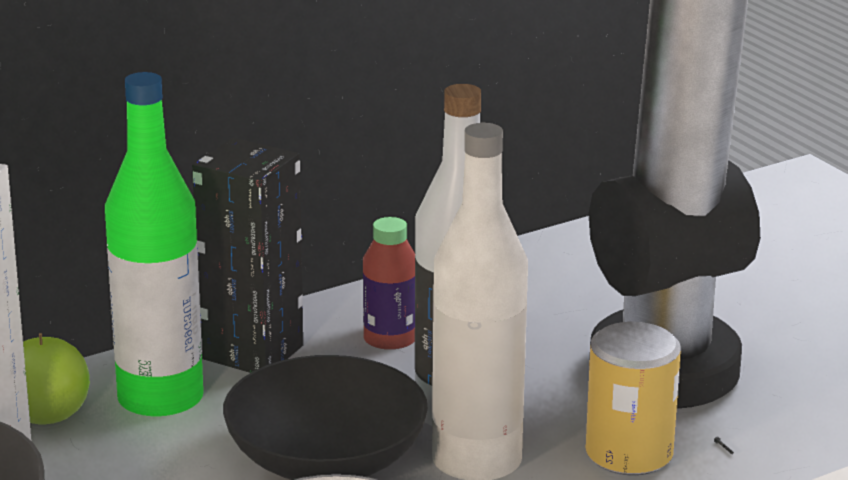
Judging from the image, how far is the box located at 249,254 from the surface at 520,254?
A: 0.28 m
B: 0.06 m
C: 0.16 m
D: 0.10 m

A

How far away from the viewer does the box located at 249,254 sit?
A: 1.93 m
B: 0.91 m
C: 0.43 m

A

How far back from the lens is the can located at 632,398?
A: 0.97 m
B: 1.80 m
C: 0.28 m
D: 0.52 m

B

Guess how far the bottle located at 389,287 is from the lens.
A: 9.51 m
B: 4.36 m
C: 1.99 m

C

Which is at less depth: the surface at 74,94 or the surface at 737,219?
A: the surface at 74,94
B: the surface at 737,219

B

